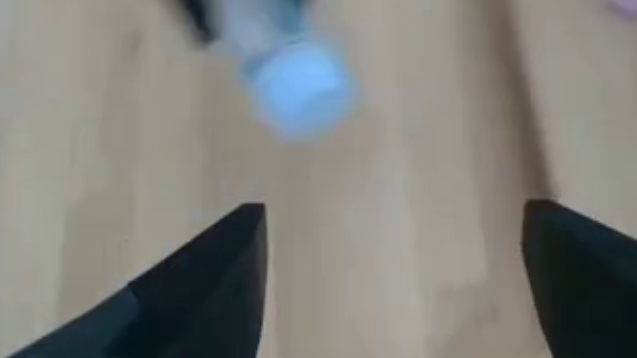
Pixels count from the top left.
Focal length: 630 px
Depth comparison of the held bottle seen at x=277, y=68 and pixel x=97, y=31: the farther is pixel x=97, y=31.
Between pixel x=142, y=339 and the held bottle seen at x=277, y=68, the distance is fifteen centimetres.
The image puts pixel x=436, y=314 at a depth of forty-one centimetres.
The straight-line distance between pixel x=202, y=300 and pixel x=436, y=314 is thirty-six centimetres.
The Euclidean distance from pixel x=97, y=31 to pixel x=492, y=136 measures thirty-one centimetres.
